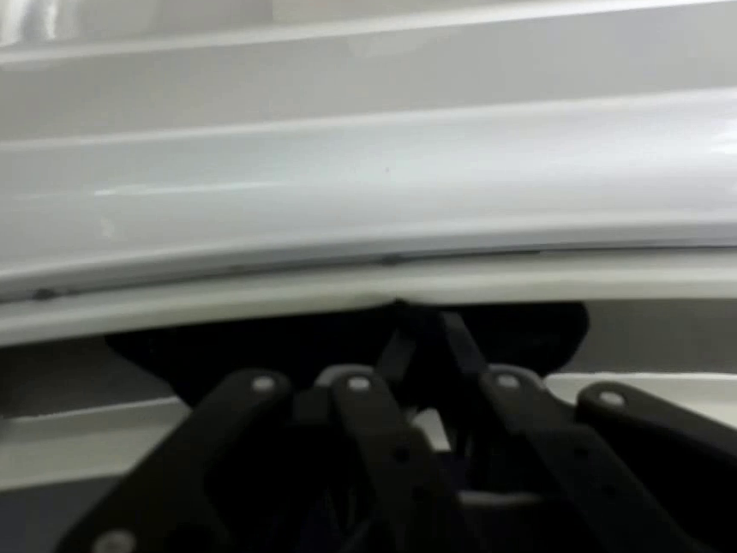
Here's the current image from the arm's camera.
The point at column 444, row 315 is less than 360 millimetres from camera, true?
yes

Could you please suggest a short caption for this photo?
A dark gripper reaches up to the edge of a glossy, pale surface.

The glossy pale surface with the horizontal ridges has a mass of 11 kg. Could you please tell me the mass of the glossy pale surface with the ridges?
The glossy pale surface has a mass of 11 kg.

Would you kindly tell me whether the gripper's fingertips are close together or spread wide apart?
The fingertips are close together, nearly meeting near the middle of the view.

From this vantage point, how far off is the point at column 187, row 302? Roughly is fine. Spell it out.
one hundred sixty-eight millimetres

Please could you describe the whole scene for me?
A dark mechanical gripper with light round fasteners on its linkages points away from the camera towards a glossy white or pale grey surface with long horizontal ridges. A cream-coloured strip runs along the lower edge of that surface, with a black shape behind the fingertips and pale ledges to either side.

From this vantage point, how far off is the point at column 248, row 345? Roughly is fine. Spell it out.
one hundred eighty-seven millimetres

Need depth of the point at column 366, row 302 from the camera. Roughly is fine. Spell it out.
one hundred seventy-five millimetres

